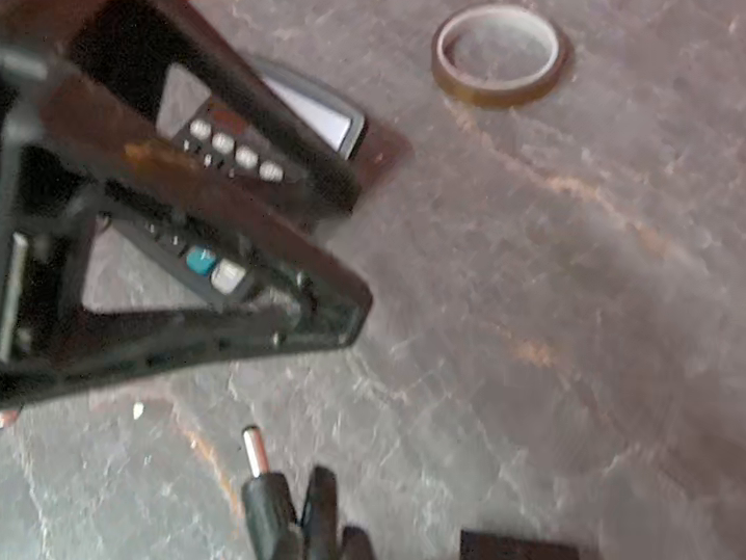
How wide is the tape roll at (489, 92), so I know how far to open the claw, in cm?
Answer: 9.2 cm.
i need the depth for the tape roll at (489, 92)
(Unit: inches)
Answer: 18.9 in.
